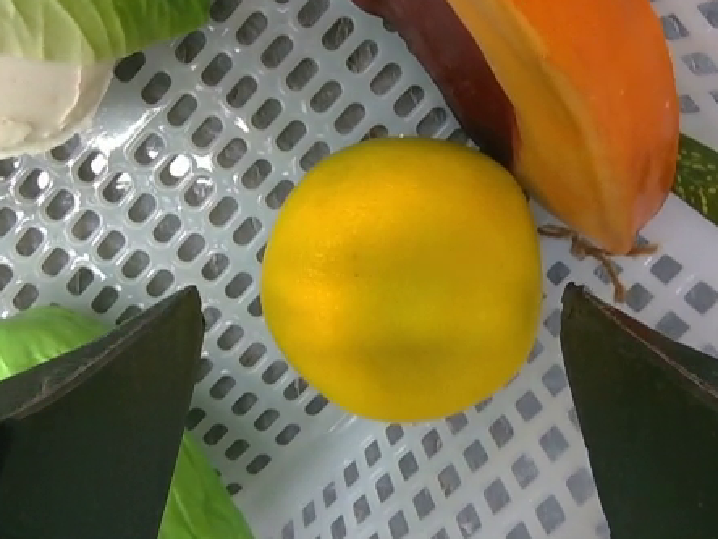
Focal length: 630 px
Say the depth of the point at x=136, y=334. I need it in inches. Around 4.7in.
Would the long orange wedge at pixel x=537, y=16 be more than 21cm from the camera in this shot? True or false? false
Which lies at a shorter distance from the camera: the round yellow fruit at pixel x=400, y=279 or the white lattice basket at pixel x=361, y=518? It looks like the round yellow fruit is nearer.
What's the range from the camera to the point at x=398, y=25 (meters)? About 0.157m from the camera.
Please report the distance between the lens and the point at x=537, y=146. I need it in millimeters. Somewhere near 135mm.
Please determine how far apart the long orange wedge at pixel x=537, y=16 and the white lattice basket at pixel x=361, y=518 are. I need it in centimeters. I'd say 14.4cm.
